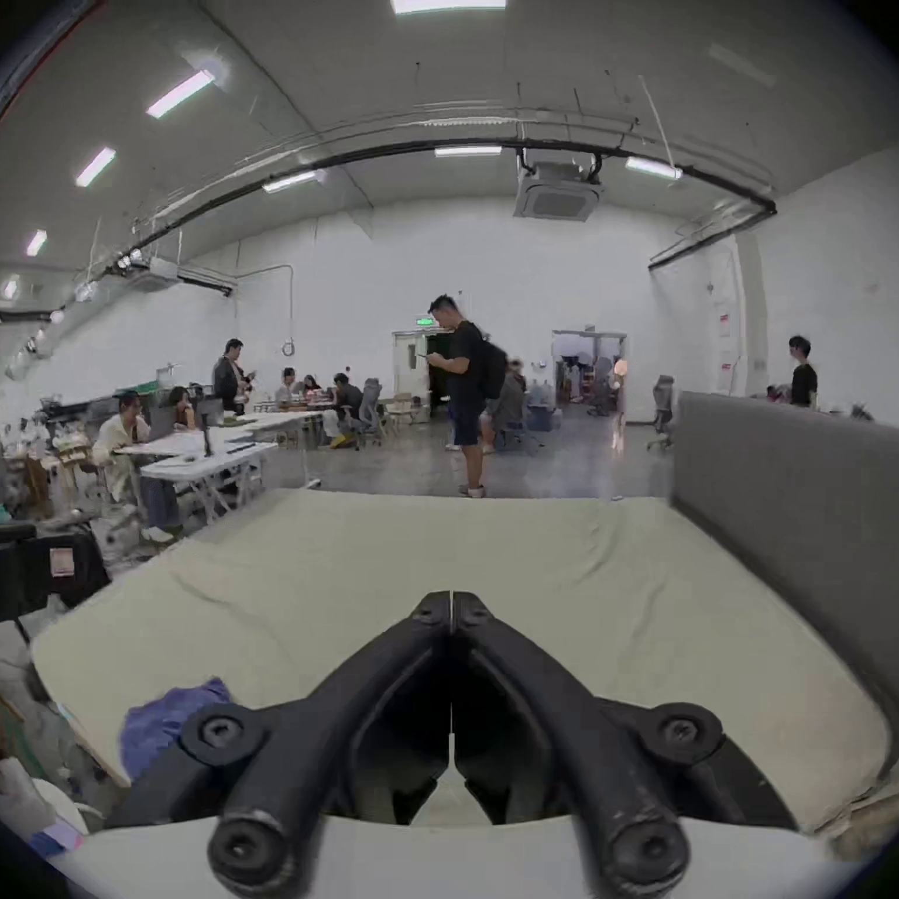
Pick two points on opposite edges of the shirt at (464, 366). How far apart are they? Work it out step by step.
Real size: about 63.9 cm
Endpoints: (464, 321), (465, 407)
Apparent size = sqrt((465 - 464)^2 + (407 - 321)^2) = 86 px
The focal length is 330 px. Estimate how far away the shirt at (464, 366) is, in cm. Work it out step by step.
Depth = focal length * real size / apparent size = 330 * 63.9 / 86 = 245.2 cm
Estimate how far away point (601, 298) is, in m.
6.304
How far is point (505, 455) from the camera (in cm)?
444.7
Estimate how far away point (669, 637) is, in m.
0.546
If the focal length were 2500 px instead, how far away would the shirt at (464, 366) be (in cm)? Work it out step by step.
Depth = focal length * real size / apparent size = 2500 * 63.9 / 86 = 1857.6 cm
